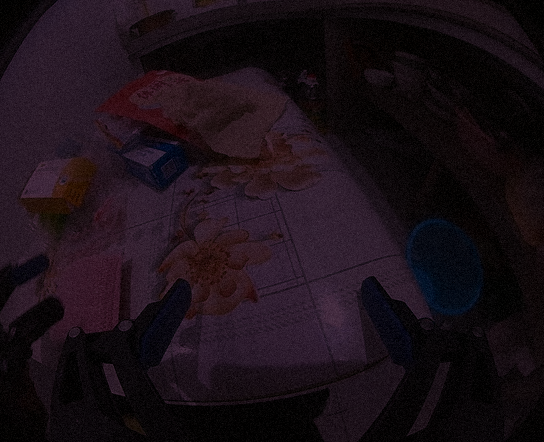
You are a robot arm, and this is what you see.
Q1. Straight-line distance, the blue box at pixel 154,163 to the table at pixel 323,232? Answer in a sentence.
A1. The blue box at pixel 154,163 and the table at pixel 323,232 sit about 6.7in from each other.

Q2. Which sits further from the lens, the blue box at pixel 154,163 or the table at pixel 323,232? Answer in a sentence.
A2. Out of the table at pixel 323,232 and the blue box at pixel 154,163, the one further from the camera is the blue box.

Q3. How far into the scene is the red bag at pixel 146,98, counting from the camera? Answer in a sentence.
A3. Relative to the camera, the red bag at pixel 146,98 sits at a depth of 7.3in.

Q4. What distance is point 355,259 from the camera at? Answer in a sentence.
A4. Measured from the camera, point 355,259 is 5.2in away.

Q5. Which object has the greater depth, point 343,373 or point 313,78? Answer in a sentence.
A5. Of the pair point 343,373 and point 313,78, the one farther out is point 313,78.

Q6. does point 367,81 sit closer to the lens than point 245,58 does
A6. Yep

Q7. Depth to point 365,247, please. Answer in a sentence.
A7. Point 365,247 has a depth from the camera of 5.4in.

